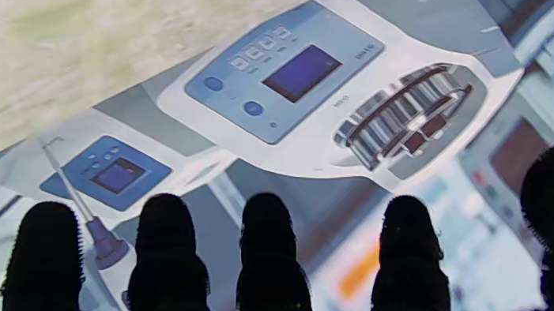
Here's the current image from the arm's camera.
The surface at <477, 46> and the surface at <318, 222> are 568 millimeters apart.
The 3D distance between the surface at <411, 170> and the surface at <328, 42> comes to 267 millimeters.
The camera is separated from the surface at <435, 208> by 734 millimeters.
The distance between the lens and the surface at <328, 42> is 759 millimeters.
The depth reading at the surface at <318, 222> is 647 millimeters.
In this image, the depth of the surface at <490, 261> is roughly 748 millimeters.
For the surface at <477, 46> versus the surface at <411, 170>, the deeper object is the surface at <477, 46>.
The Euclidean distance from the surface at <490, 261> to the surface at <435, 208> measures 133 millimeters.
